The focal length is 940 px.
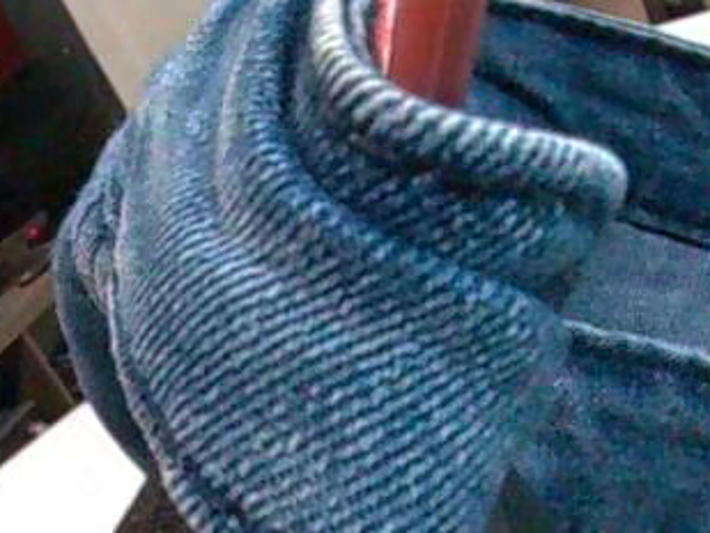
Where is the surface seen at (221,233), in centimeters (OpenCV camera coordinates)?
(-0.9, -0.2, 6.1)

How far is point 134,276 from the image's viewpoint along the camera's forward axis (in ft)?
0.213

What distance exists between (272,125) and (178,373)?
1.7 cm

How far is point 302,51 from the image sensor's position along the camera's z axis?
0.209 ft

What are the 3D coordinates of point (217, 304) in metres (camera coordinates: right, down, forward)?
(-0.009, 0.002, 0.059)

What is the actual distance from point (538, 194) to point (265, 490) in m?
0.025

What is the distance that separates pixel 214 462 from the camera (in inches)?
2.24

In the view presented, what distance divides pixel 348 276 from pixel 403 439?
0.010m

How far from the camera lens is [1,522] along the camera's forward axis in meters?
0.597

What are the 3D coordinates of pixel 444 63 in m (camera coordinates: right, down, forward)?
(0.006, -0.013, 0.064)

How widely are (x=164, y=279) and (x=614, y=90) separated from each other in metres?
0.130

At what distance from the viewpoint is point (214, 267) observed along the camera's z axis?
0.196ft

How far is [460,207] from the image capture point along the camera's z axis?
0.058m

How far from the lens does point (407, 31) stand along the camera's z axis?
64 millimetres

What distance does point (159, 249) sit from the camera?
0.063m

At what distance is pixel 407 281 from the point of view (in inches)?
2.26
